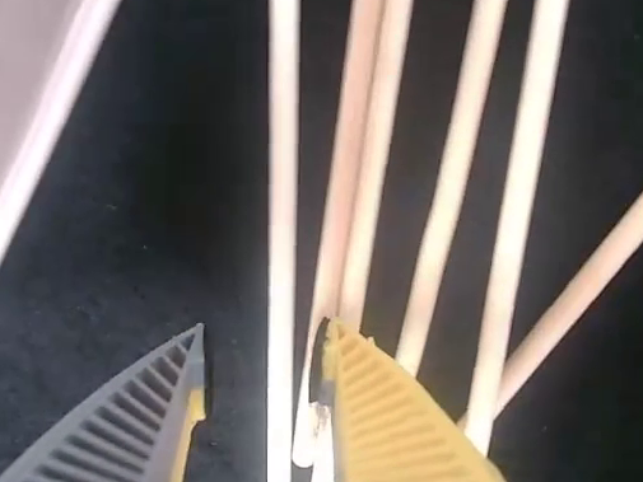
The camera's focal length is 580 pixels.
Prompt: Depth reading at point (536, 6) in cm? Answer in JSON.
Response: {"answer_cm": 12.6}

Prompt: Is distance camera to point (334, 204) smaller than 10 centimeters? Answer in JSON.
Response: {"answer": false}

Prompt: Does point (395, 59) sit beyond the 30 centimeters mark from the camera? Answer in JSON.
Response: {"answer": false}

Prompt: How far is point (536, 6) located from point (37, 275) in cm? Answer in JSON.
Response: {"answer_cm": 13.0}

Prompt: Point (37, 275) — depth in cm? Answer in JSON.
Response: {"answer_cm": 14.1}

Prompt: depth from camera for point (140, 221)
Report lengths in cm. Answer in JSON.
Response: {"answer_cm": 13.7}

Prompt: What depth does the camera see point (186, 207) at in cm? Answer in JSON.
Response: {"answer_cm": 13.6}

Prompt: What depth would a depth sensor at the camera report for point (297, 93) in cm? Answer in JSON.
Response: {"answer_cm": 13.1}

